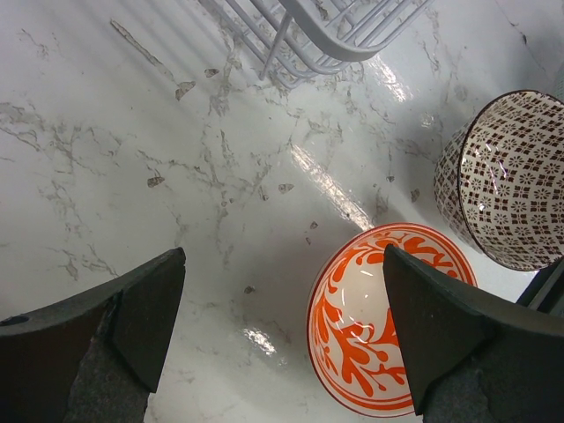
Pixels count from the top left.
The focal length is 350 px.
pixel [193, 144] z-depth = 22.3 cm.
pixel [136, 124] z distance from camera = 21.4 cm.
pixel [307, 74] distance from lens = 19.9 cm.
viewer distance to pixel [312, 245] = 24.7 cm.
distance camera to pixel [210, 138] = 22.6 cm.
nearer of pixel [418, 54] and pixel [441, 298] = Pixel [441, 298].
